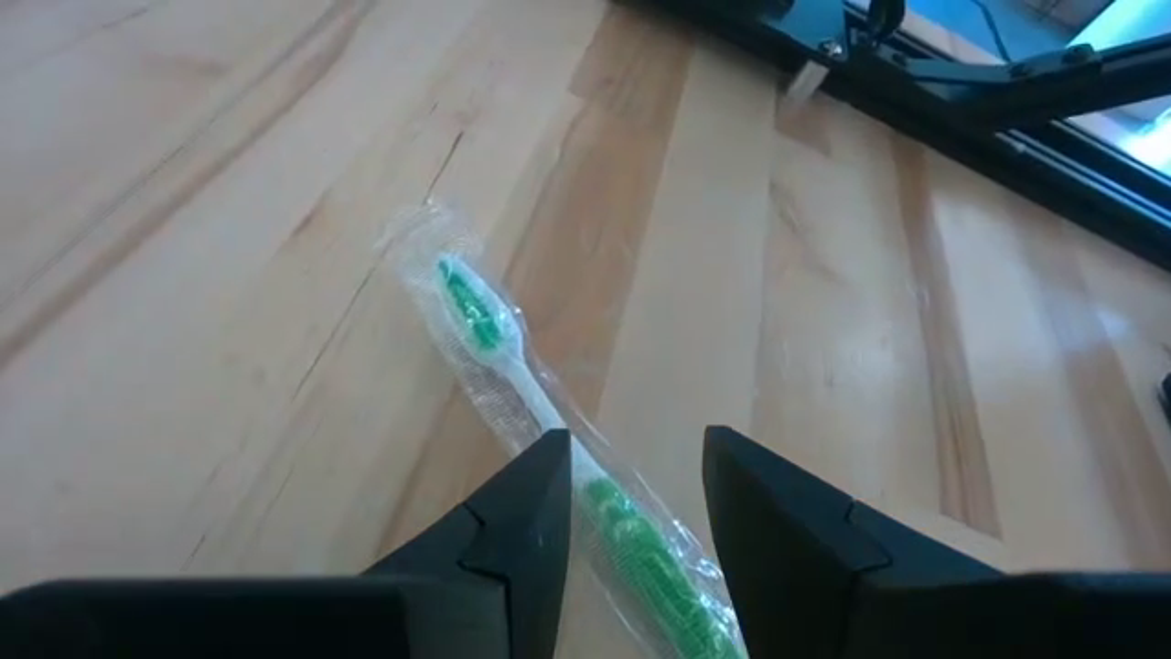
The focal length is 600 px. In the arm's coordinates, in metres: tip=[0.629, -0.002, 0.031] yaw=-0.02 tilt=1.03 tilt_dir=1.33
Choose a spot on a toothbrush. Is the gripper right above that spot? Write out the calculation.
Toothbrush: pixel (648, 568)
Going straight down, the gripper lands at: (589, 496)
Error right in the picture ≈ 0.013 m
Error up in the picture ≈ -0.015 m
Picture right, in the arm's axes = (cos(yaw), sin(yaw)) = (cos(-0.02), sin(-0.02)) = (1.000, -0.020)
Picture up, in the arm's axes = (-sin(yaw), cos(yaw)) = (0.020, 1.000)
Move = error right × picture right + error up × picture up = 0.013 × (1.000, -0.020) + (-0.015) × (0.020, 1.000) = (0.013, -0.015) m
Goal = tip + move = (0.629, -0.002) + (0.013, -0.015) = (0.642, -0.017) m
Distance to move = √(0.013² + (-0.015)²) = 0.01985 m
Lined up (within 0.02 m)? 0.01985 < 0.02, so yes
